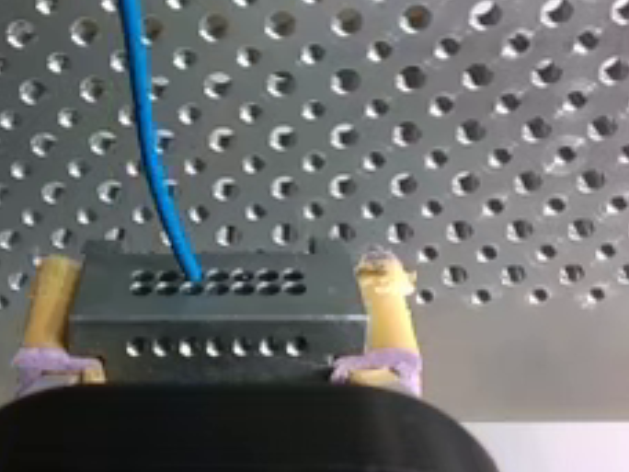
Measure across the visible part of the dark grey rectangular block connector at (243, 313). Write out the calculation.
Physical size ≈ 3.8 cm
Opposite edges: (70, 313), (362, 313)
Apparent size = 362 − 70 = 292 px
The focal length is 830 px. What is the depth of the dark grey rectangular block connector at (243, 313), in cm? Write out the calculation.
Distance from the camera = focal length × physical size / apparent size = 830 × 3.8 / 292 = 10.8 cm
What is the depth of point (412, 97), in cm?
25.9
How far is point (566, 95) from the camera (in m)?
0.256
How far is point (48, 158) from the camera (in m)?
0.279
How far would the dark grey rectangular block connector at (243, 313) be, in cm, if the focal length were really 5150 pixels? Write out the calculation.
Distance from the camera = focal length × physical size / apparent size = 5150 × 3.8 / 292 = 67.0 cm
